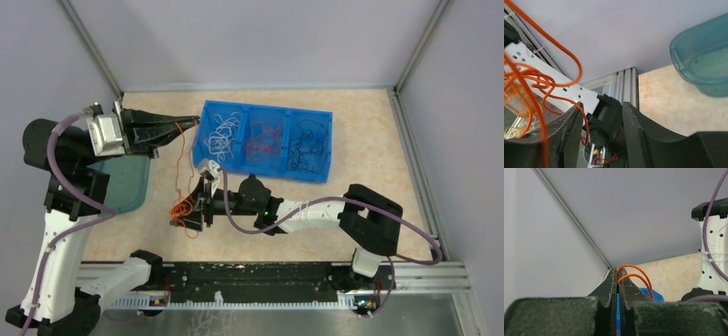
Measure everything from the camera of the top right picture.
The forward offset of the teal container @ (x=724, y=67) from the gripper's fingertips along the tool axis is 8.9 inches.
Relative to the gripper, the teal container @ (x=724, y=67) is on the right.
